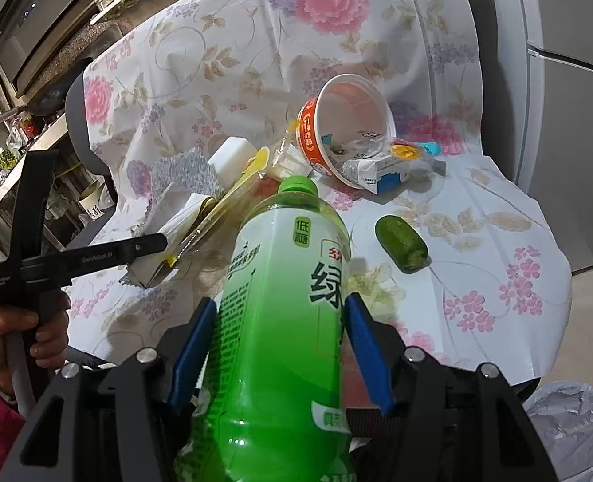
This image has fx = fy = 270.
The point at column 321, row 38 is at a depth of 31 centimetres.
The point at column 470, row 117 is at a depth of 33 centimetres.
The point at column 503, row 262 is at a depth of 19 centimetres.
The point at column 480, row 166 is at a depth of 30 centimetres.
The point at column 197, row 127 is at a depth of 41 centimetres.
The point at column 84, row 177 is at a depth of 123 centimetres.
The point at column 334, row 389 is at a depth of 8 centimetres.
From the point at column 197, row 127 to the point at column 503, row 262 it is 46 centimetres.
